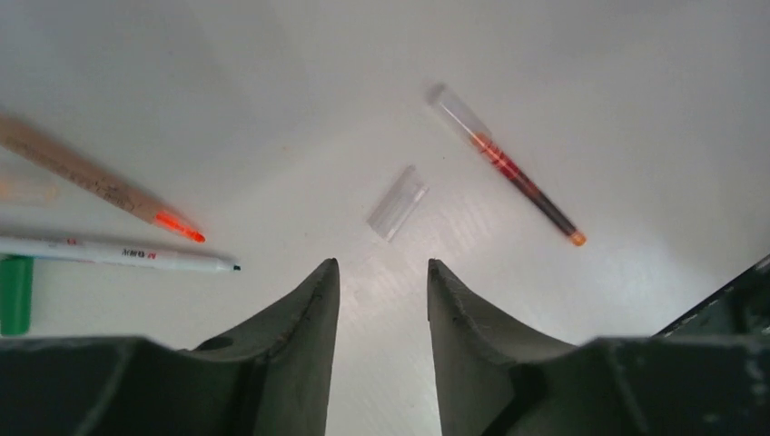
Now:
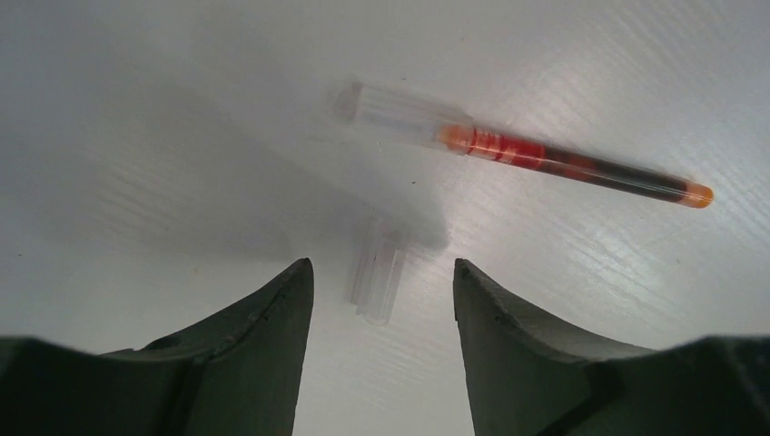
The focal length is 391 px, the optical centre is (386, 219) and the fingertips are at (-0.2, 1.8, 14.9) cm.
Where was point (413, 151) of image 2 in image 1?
[453, 136]
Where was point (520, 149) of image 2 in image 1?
[508, 163]
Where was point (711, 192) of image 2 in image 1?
[585, 238]
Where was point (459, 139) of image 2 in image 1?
[482, 141]
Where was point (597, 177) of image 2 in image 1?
[538, 201]
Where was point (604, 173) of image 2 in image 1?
[541, 200]
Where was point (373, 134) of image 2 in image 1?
[438, 117]
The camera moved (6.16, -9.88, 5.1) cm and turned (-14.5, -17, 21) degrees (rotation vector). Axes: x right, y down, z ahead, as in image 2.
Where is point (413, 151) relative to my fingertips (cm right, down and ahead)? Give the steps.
Same point in image 1: (453, 136)
Lens distortion: small
Corrected for the turn = (453, 136) rotated by (14.5, 17, -21) degrees = (531, -35)
Parallax in y = -35 - 151 = -186 px
Pixels from centre = -35 - 219 = -254 px
Depth = (focal length · move down - pixels from centre · move ahead) / parallax = (391 · (-9.88) - (-254) · 5.1) / (-186) = (-3863.08 - (-1295.4)) / (-186) = -2567.68 / (-186) = 13.8 cm
Right of the camera = (x - centre x) · depth / focal length = (413 - 386) · 13.8 / 391 = 1.0 cm
Down from the camera = (y - centre y) · depth / focal length = (151 - 219) · 13.8 / 391 = -2.4 cm
Offset = (right, down, depth) - fingertips = (1.0, -2.4, 13.8) - (-0.2, 1.8, 14.9) = (1.2, -4.2, -1.1) cm
Between the fingers? no
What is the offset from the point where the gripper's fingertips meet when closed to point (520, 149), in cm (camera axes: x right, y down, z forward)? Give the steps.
Same point in image 1: (508, 163)
Lens distortion: small
Corrected for the turn = (508, 163) rotated by (14.5, 17, -21) degrees = (612, -37)
Parallax in y = -37 - 149 = -186 px
Pixels from centre = -37 - 219 = -256 px
Depth = (focal length · move down - pixels from centre · move ahead) / parallax = (391 · (-9.88) - (-256) · 5.1) / (-186) = (-3863.08 - (-1305.6)) / (-186) = -2557.48 / (-186) = 13.7 cm
Right of the camera = (x - centre x) · depth / focal length = (520 - 386) · 13.7 / 391 = 4.7 cm
Down from the camera = (y - centre y) · depth / focal length = (149 - 219) · 13.7 / 391 = -2.5 cm
Offset = (right, down, depth) - fingertips = (4.7, -2.5, 13.7) - (-0.2, 1.8, 14.9) = (4.9, -4.3, -1.2) cm
Between the fingers? no
